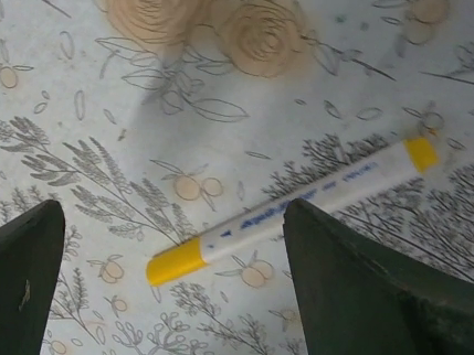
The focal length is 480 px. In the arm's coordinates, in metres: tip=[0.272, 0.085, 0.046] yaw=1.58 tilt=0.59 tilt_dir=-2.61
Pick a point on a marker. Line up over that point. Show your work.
Marker: at (403, 161)
Spot straight below the gripper: (209, 159)
Error right in the image ≈ 0.067 m
Error up in the image ≈ 0.011 m
Image right, in the arm's axes = (cos(yaw), sin(yaw)) = (cos(1.58), sin(1.58)) = (-0.009, 1.000)
Image up, in the arm's axes = (-sin(yaw), cos(yaw)) = (-1.000, -0.009)
Move = error right × image right + error up × image up = 0.067 × (-0.009, 1.000) + 0.011 × (-1.000, -0.009) = (-0.012, 0.067) m
Goal = tip + move = (0.272, 0.085) + (-0.012, 0.067) = (0.260, 0.152) m
Length of the move = √((-0.012)² + 0.067²) = 0.068 m
Already lined up (within 0.02 m)? 0.068 ≥ 0.02, so no
